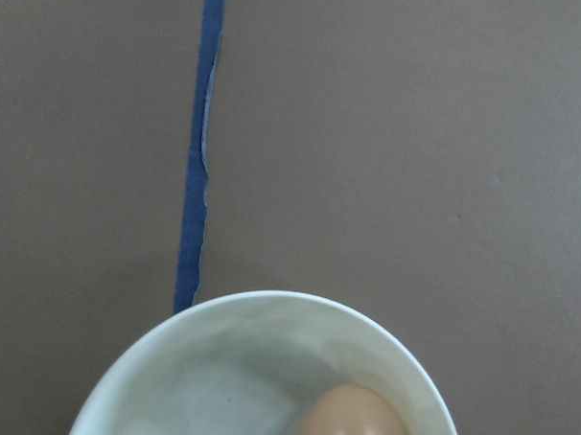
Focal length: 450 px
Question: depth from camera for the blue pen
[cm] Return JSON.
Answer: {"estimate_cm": null}

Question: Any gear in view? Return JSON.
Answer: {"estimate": false}

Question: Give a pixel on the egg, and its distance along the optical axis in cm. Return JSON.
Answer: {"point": [349, 422], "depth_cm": 16.2}

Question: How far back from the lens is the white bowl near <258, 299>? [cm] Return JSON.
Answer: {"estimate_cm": 14.9}

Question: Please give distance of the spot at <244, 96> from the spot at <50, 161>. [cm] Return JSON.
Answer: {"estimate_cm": 8.7}

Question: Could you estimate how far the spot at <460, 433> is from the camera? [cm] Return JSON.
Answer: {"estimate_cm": 18.6}

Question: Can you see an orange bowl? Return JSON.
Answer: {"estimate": false}

